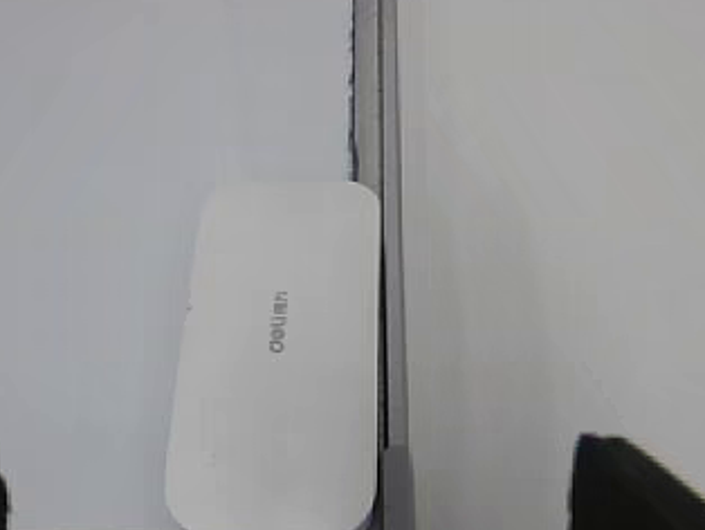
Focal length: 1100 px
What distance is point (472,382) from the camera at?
About 37 cm from the camera.
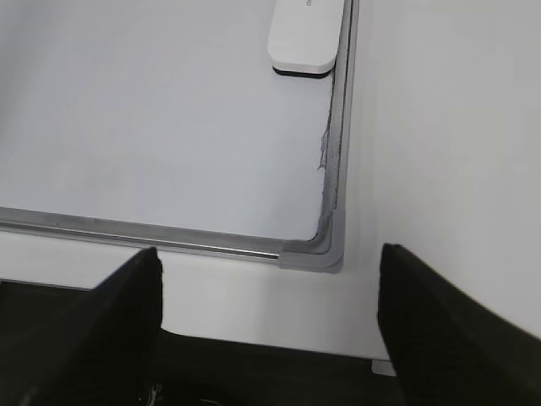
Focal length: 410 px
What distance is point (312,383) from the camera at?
About 29 cm from the camera.
